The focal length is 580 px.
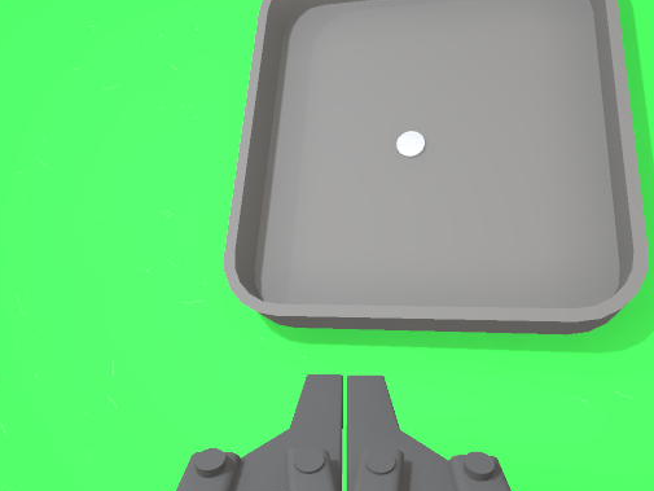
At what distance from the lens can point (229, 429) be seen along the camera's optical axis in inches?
13.34

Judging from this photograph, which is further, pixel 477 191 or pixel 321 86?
pixel 321 86

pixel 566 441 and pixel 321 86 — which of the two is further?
pixel 321 86

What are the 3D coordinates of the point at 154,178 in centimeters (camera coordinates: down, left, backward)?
(-4.8, 12.2, -41.0)

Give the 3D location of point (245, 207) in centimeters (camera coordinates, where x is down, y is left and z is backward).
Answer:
(-2.3, 4.9, -35.1)

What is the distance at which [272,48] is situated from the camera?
1.305 feet

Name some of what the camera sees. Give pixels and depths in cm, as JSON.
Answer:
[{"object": "coin", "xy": [411, 144], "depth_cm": 36.3}, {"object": "tray", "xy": [488, 161], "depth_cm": 34.8}]

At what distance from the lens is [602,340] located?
0.996ft

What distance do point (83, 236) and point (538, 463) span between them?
32.3cm

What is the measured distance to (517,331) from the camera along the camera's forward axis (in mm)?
309

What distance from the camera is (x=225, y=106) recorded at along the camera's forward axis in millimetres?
415

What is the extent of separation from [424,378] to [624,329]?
0.359 feet

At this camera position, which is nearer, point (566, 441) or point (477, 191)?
point (566, 441)

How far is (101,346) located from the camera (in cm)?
37.7

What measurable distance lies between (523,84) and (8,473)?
401 mm

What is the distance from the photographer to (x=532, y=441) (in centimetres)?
29.7

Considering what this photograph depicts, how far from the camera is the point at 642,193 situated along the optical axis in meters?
0.322

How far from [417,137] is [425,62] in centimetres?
5.8
